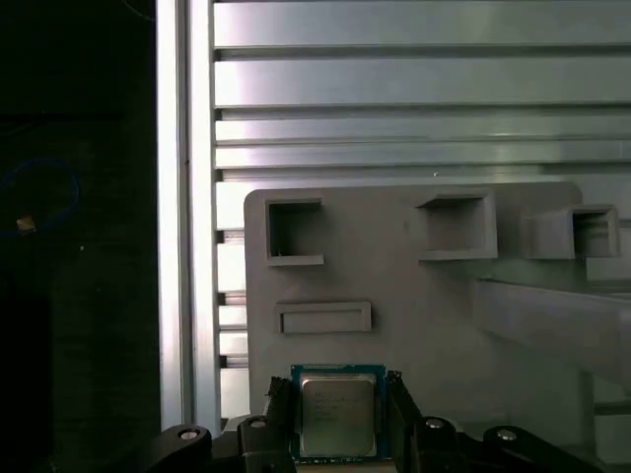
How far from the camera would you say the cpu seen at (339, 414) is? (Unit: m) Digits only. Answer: 0.147
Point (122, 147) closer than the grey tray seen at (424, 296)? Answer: no
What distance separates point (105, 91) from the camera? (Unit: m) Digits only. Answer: 1.107
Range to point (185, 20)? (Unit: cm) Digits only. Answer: 26.0
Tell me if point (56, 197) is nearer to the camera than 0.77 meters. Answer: no
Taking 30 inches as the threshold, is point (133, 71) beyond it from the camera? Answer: yes
